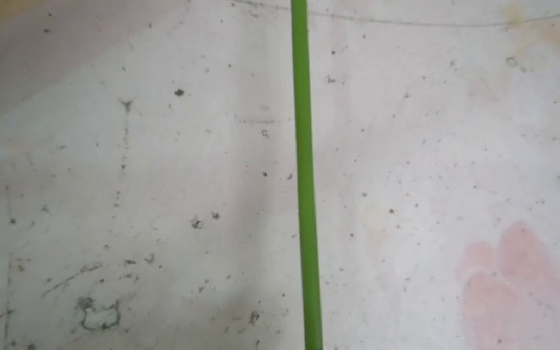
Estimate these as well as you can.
Prompt: Give the depth of point (16, 64) relative to the camera.
A. 4.9 in
B. 2.3 in
Response: A

Prompt: If I'm looking through this camera, how far away is point (82, 258)?
A. 4.7 in
B. 2.8 in
C. 1.6 in
Response: A

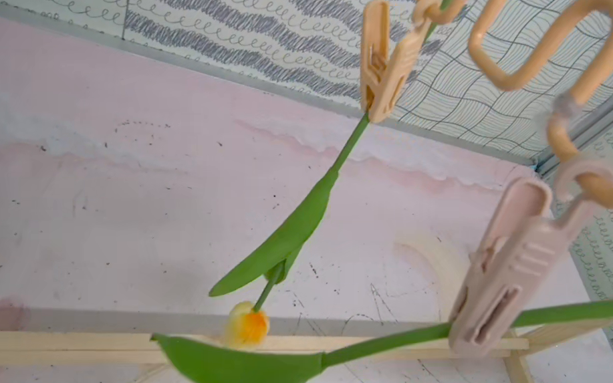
Prompt: Give the depth of point (43, 363) relative to the camera.
A. 25.4 in
B. 13.8 in
Response: B

Prompt: If I'm looking through this camera, how far away is point (212, 198)?
A. 20.0 in
B. 39.8 in
Response: A

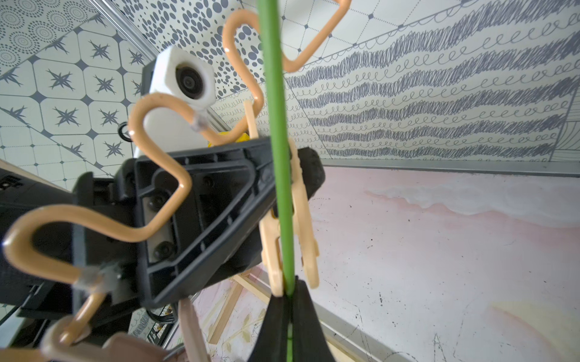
Prompt: Give the depth of point (493, 152) relative to the camera.
A. 22.8 in
B. 14.3 in
Response: B

Prompt: If I'm looking through this camera, how far away is point (392, 22)?
A. 6.5 in
B. 11.3 in
Response: B

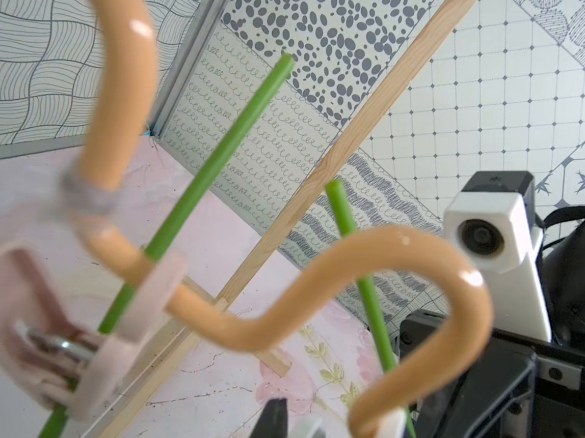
Prompt: Give the depth of point (305, 42) relative to the camera.
A. 48.1 in
B. 87.2 in
C. 26.6 in
D. 157.9 in
Response: C

Prompt: If I'm looking through this camera, how far away is point (376, 214)?
A. 14.2 in
B. 28.8 in
Response: B

